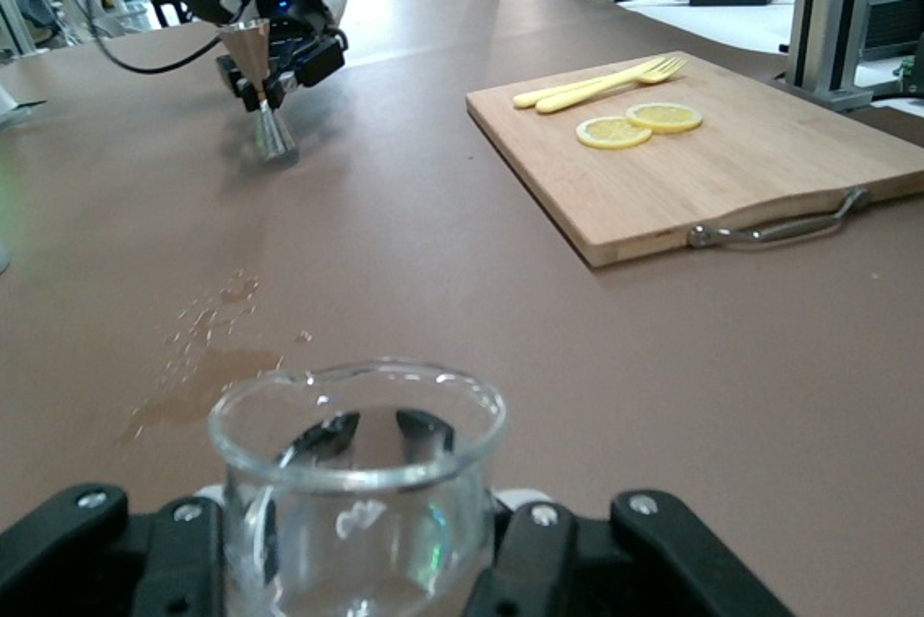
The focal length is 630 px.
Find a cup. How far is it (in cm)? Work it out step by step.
Position in the image: (360, 498)
Edge pixels: (224, 490), (486, 486)
Size in the image = √((486 - 224)² + (490 - 486)²) = 262 px
Real size ≈ 4.6 cm
Depth = focal length × real size / size in the image = 630 × 4.6 / 262 = 11.1 cm
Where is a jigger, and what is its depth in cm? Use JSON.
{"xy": [244, 38], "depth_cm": 51.7}
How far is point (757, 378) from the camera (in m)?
0.282
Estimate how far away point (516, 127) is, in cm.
54.6
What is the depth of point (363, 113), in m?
0.706
